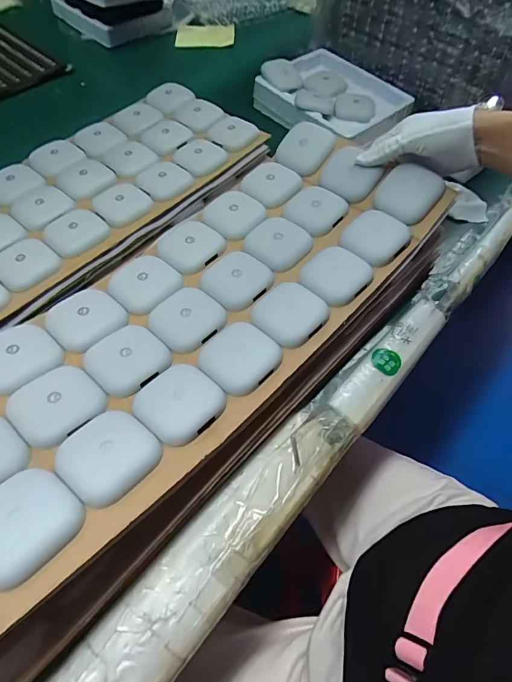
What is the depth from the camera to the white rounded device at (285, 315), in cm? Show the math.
Edge pixels: (267, 292), (317, 331)
True span across the line of sight ≈ 6.2 cm
Span in pixels = √((317 - 267)² + (331 - 292)²) = 63 px
Focal length ≈ 420 px
Depth = focal length · true span / span in pixels = 420 · 6.2 / 63 = 41.3 cm
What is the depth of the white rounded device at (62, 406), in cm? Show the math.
Edge pixels: (18, 433), (91, 378)
True span across the line of sight ≈ 7.3 cm
Span in pixels = √((91 - 18)² + (433 - 378)²) = 91 px
Depth = focal length · true span / span in pixels = 420 · 7.3 / 91 = 33.7 cm
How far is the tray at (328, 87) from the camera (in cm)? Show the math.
Edge pixels: (262, 65), (386, 132)
True span across the line of sight ≈ 24.4 cm
Span in pixels = √((386 - 262)² + (132 - 65)²) = 141 px
Depth = focal length · true span / span in pixels = 420 · 24.4 / 141 = 72.7 cm
